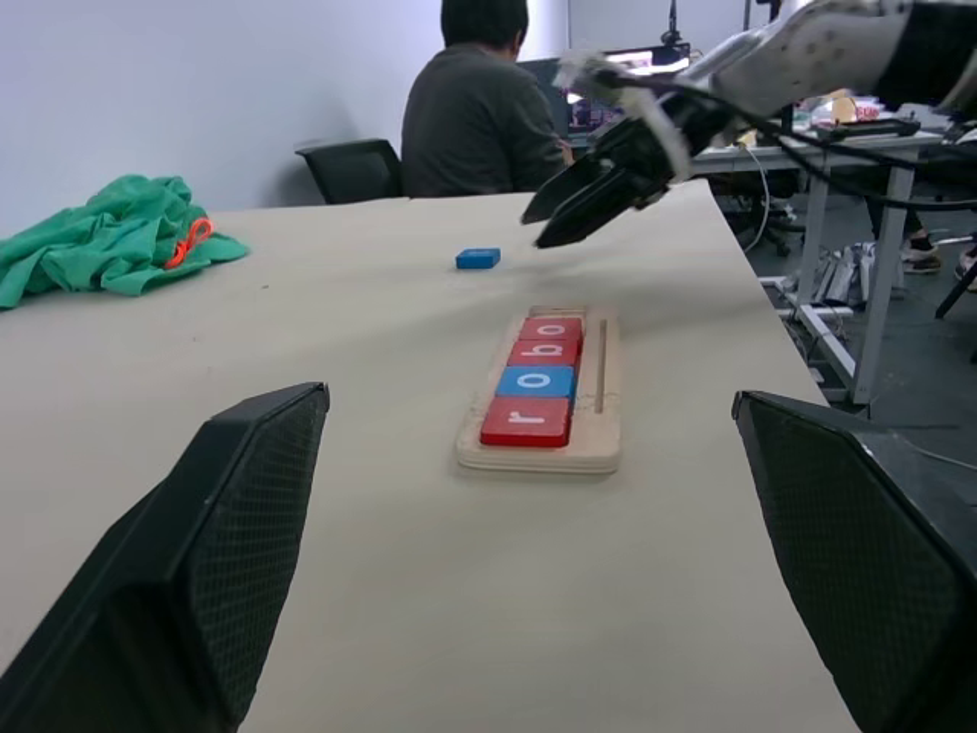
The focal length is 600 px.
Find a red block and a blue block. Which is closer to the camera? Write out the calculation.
Red block: pixel (516, 420), depth ≈ 22.5 cm
Blue block: pixel (521, 381), depth ≈ 25.6 cm
Comparison: 22.5 < 25.6
Answer: red block
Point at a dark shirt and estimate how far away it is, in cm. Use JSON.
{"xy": [480, 136], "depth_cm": 105.8}
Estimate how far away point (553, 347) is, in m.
0.288
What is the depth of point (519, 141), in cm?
105.3
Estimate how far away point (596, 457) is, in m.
0.208
